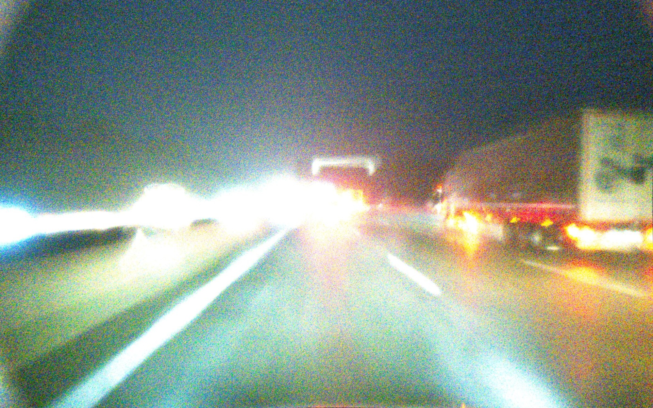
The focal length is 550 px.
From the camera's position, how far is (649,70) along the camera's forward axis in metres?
13.4

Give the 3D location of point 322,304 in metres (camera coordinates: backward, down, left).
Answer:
(-8.05, 1.45, 0.14)

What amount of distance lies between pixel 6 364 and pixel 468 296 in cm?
635

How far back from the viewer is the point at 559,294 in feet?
29.7

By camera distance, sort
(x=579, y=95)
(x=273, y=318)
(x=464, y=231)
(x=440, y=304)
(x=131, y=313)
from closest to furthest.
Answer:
1. (x=273, y=318)
2. (x=131, y=313)
3. (x=440, y=304)
4. (x=579, y=95)
5. (x=464, y=231)

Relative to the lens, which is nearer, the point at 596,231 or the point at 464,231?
the point at 596,231

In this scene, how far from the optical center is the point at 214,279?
33.1 ft

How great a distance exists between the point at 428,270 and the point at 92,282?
272 inches

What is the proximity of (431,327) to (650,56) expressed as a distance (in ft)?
33.3

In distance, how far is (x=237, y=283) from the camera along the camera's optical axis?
10.3 metres

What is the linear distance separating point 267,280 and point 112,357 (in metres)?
5.20

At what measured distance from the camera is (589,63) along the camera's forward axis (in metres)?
13.5

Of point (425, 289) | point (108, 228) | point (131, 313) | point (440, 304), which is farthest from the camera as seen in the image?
point (108, 228)

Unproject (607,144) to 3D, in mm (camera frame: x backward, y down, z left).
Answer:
(-13432, -1312, -6740)

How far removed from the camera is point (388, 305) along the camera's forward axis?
8.08 metres

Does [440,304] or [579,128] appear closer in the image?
[440,304]

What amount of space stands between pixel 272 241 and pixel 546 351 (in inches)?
594

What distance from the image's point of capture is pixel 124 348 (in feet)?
17.9

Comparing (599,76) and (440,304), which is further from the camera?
(599,76)

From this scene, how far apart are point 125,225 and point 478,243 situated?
15.4 m

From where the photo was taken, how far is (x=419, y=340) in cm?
598

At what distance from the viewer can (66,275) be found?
20.8 ft

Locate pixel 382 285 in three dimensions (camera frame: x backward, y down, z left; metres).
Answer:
(-9.94, 1.47, -0.92)
